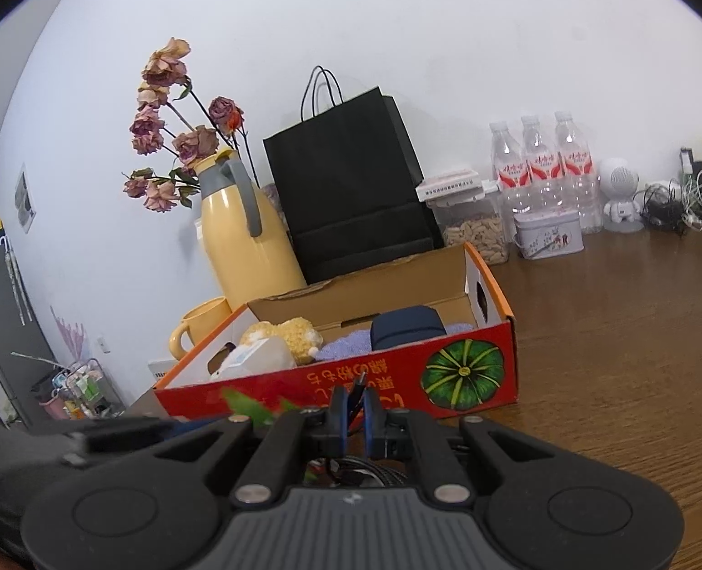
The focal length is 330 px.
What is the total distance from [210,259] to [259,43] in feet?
1.673

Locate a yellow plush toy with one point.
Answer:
[290,335]

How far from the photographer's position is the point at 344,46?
1.829 feet

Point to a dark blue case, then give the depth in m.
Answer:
(406, 332), 0.292 m

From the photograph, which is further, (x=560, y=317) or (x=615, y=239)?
(x=615, y=239)

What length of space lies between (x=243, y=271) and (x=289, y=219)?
0.522 ft

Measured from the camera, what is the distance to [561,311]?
12.07 inches

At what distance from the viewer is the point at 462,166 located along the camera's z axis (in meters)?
0.583

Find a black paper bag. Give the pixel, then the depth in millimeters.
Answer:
[353,187], 559 millimeters

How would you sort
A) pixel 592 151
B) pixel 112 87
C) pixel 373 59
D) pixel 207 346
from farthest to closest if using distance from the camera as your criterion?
pixel 112 87, pixel 373 59, pixel 592 151, pixel 207 346

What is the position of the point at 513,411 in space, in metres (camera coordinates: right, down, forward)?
(0.116, 0.088, 0.209)

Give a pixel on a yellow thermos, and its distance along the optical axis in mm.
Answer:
(242, 242), 500 mm

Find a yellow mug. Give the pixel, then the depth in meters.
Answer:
(201, 323), 0.533 meters

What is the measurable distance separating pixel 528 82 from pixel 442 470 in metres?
0.658

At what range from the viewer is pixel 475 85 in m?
0.514

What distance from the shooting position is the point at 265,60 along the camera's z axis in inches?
24.22

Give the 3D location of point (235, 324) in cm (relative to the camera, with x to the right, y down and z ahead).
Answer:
(-15.9, 5.2, 44.4)

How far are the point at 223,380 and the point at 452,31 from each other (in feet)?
2.193

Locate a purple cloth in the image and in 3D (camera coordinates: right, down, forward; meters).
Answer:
(349,342), at (-0.002, 0.063, 0.368)

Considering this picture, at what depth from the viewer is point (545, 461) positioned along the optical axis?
57 mm

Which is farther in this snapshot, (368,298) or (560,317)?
(368,298)

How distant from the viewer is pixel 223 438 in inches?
2.91

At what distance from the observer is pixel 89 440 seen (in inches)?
4.70
